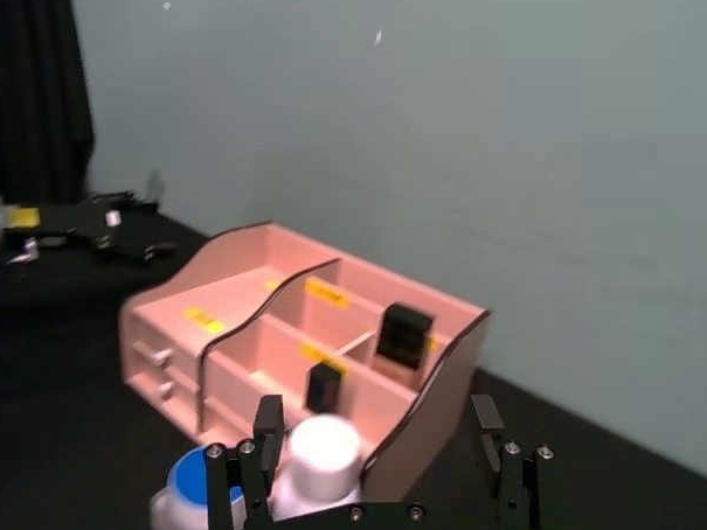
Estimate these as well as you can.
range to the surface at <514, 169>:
50.7cm
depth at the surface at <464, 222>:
55.6cm
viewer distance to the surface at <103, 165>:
102.2cm
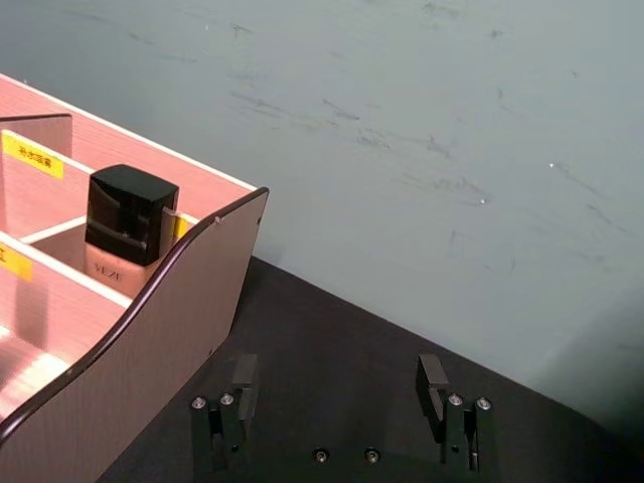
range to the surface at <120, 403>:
19.7cm
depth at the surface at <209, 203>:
28.2cm
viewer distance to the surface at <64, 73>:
46.6cm
